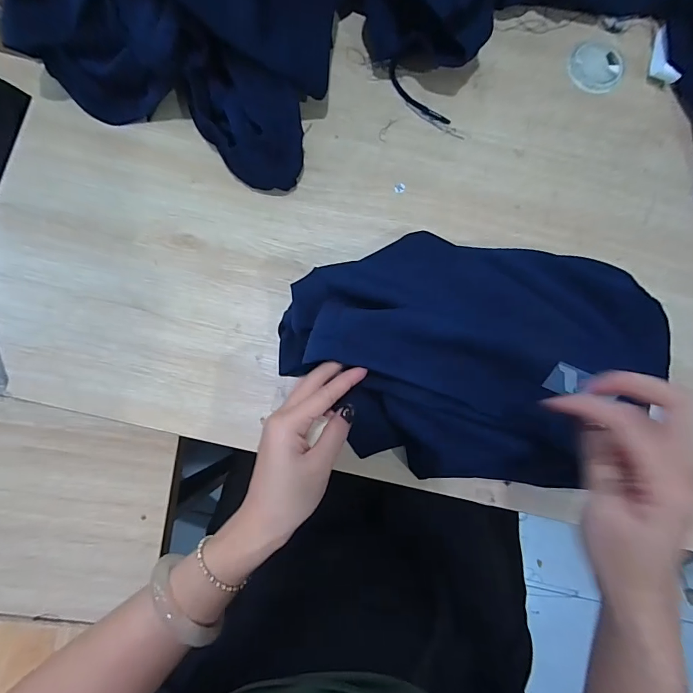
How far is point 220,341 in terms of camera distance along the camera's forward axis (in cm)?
39.0

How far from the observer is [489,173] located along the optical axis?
0.422 metres

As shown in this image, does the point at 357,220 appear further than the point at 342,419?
Yes

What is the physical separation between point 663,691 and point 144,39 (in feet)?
2.019

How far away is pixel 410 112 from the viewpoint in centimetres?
42.8

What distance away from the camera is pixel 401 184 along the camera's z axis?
0.417 metres

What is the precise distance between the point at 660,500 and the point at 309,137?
43.3 centimetres

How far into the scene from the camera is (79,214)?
404 mm

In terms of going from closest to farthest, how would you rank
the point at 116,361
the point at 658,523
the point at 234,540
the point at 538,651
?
the point at 658,523, the point at 234,540, the point at 116,361, the point at 538,651

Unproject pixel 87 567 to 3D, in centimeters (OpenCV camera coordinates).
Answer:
(-26.4, 22.6, 39.5)

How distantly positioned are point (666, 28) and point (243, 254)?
1.764ft

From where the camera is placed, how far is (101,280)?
397 mm

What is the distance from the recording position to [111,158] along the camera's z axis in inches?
16.29

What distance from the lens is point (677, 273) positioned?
0.408 m

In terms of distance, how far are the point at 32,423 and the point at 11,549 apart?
128 mm

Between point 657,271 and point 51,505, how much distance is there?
68.3 cm

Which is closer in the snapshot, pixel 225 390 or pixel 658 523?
pixel 658 523

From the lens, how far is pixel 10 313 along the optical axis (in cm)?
39.1

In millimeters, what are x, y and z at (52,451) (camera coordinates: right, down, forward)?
(-309, 110, 407)

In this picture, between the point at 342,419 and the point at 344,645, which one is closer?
the point at 342,419

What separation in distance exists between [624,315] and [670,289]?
113mm

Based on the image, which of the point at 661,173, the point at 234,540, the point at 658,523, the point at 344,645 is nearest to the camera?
the point at 658,523

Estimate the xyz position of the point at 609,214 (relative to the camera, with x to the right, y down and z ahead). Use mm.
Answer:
(284, -142, 417)
